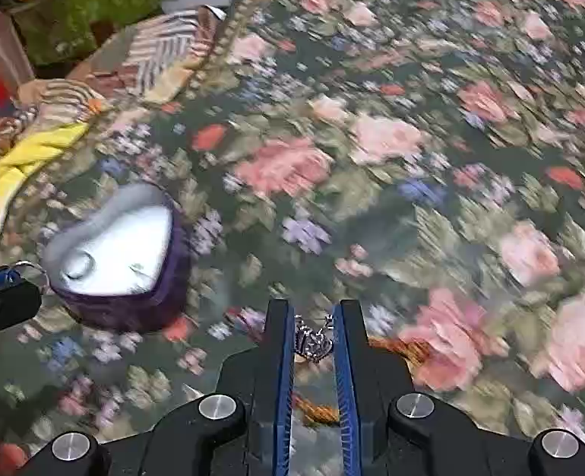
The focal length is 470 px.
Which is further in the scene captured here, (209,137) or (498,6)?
(498,6)

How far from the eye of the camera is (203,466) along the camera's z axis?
0.068 meters

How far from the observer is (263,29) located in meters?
0.591

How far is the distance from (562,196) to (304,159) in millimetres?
167

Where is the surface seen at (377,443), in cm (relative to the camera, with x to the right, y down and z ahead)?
(1.4, 3.6, 7.5)

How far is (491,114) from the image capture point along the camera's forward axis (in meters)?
0.365

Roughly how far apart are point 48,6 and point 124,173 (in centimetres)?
140.5

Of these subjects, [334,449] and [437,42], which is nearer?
[334,449]

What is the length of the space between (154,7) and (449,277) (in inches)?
71.23

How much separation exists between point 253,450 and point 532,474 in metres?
0.047

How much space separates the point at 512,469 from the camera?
0.066 m

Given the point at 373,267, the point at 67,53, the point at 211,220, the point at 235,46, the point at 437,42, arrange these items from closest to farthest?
the point at 373,267
the point at 211,220
the point at 437,42
the point at 235,46
the point at 67,53

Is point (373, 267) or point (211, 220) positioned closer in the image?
point (373, 267)

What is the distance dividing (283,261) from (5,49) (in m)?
1.782

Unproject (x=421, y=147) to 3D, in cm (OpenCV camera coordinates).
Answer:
(8.6, -6.0, 30.2)

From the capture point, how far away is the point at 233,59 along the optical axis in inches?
22.69

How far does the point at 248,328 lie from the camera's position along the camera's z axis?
0.261 meters

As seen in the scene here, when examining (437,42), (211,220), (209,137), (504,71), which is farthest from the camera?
(437,42)

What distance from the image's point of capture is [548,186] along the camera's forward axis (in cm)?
24.4

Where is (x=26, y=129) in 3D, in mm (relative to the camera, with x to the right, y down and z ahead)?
(-563, -217, 856)

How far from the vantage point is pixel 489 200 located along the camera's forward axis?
0.816ft

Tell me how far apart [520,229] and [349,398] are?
0.190 meters

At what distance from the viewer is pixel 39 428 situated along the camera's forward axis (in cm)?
22.1
